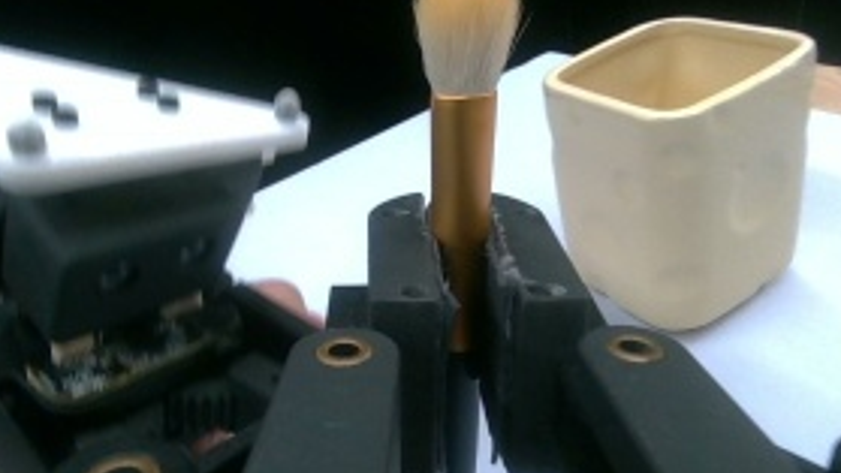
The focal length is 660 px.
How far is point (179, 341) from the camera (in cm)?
14.7
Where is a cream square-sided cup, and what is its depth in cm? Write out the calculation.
Location: (676, 182)
Endpoints: (554, 161), (800, 186)
Span in the image = √((800 − 554)² + (186 − 161)²) = 247 px
Physical span ≈ 9.9 cm
Depth = focal length × physical span ÷ span in the image = 660 × 9.9 ÷ 247 = 26.5 cm
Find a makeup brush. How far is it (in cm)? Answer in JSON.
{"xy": [459, 137], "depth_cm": 9.4}
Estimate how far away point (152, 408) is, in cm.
14.3
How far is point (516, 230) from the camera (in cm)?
9.6
